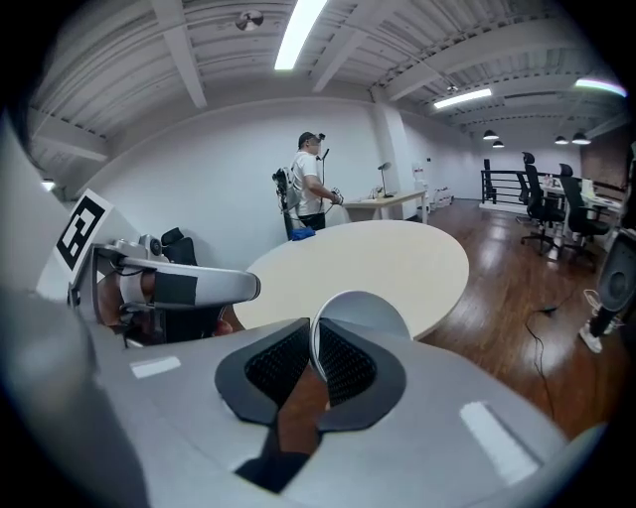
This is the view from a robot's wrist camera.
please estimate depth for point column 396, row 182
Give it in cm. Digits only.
245.1
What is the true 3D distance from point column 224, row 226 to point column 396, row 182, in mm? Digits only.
2912
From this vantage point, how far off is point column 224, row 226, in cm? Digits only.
176.4
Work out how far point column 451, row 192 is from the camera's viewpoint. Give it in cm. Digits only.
348.5
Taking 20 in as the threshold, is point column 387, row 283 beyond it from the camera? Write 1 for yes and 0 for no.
0
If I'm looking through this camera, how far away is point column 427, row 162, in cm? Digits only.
296.8
